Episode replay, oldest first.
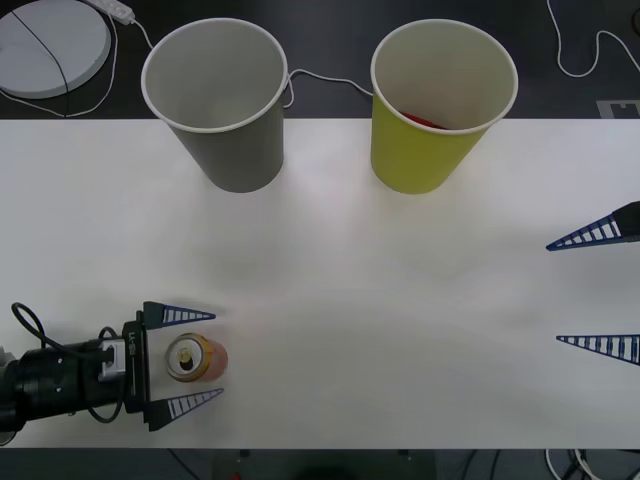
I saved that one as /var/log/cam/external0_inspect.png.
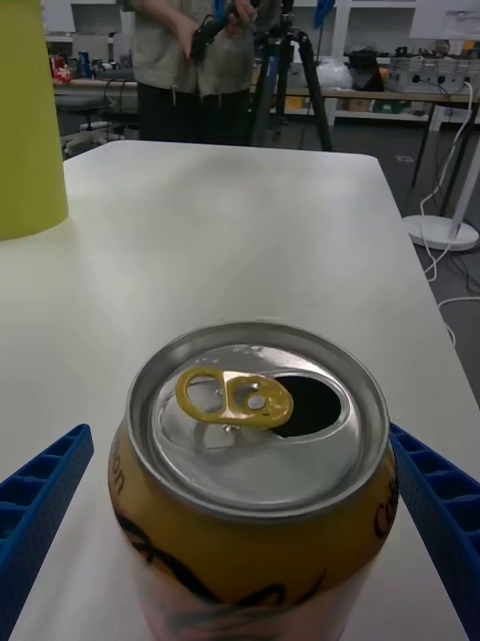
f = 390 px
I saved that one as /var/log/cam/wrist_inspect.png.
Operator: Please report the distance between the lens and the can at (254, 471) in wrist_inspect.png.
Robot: 7.6 cm
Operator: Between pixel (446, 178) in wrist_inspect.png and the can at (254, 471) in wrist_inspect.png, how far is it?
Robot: 355.9 cm
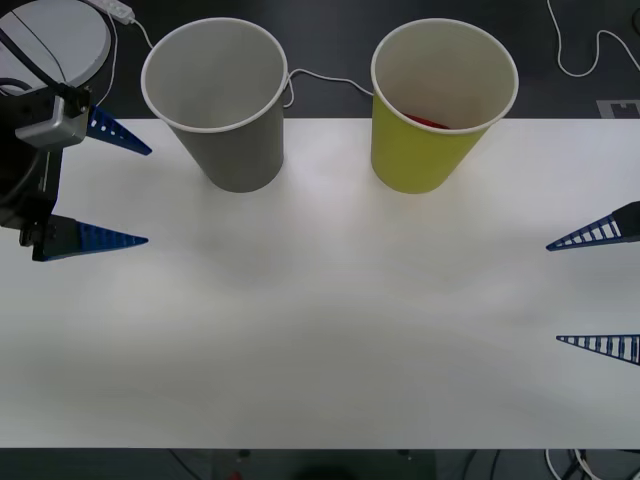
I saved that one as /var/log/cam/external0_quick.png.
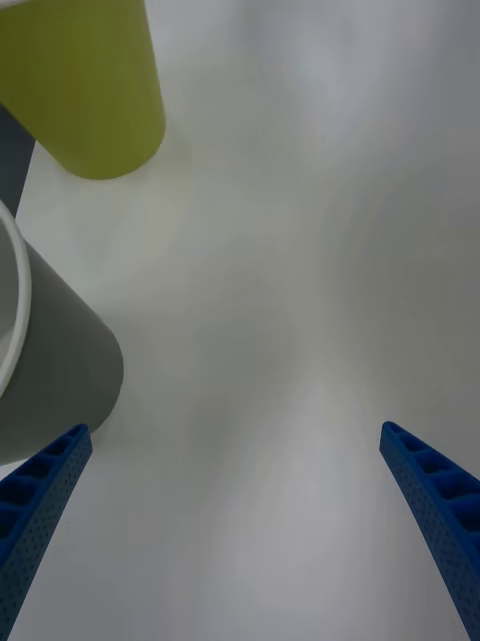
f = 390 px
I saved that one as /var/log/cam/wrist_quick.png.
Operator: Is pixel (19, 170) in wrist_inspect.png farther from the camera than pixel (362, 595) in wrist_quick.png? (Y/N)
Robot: Y
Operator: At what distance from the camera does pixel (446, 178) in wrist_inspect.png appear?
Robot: 303.2 cm
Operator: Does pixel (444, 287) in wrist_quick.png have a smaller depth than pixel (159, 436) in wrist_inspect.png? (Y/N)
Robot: N
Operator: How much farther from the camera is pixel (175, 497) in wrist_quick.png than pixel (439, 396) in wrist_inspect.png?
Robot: 13.6 cm
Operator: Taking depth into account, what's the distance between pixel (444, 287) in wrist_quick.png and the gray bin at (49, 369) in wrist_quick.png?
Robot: 41.3 cm
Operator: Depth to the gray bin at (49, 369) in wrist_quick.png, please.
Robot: 25.2 cm
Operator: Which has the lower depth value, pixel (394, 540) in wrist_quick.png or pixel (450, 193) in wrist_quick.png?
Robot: pixel (394, 540) in wrist_quick.png
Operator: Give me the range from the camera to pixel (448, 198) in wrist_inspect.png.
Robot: 258.9 cm
